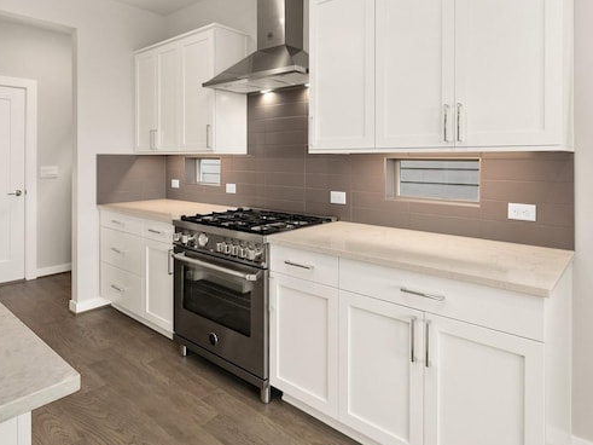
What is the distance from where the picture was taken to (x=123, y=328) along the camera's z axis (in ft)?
12.0

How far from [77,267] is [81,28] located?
6.88 ft

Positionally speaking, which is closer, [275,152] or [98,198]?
[275,152]

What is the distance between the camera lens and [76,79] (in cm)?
382

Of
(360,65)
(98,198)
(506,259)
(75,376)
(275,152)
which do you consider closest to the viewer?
(75,376)

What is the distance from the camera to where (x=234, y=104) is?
3.44 m

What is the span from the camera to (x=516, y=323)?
1.50 m

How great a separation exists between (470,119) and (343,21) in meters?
0.94

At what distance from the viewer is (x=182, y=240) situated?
9.69 feet

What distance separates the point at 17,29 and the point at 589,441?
6.11 metres

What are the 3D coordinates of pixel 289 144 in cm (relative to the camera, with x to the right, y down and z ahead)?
(-5, -58, 321)

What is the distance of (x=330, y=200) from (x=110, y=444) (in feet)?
6.09

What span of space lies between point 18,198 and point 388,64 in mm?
4612

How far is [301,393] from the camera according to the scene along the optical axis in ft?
7.58

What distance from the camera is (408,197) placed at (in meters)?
2.62

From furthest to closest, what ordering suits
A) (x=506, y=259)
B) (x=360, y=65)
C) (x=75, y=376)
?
(x=360, y=65)
(x=506, y=259)
(x=75, y=376)

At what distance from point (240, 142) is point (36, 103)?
3.03m

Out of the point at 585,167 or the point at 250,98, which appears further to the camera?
the point at 250,98

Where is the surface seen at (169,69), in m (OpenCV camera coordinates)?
(-1.07, -1.30, 3.69)

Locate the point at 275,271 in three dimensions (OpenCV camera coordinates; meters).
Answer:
(-0.11, 0.27, 2.38)

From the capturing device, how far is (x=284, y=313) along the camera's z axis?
7.77 feet

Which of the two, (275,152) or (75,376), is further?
(275,152)

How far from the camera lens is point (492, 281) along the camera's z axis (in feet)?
5.01
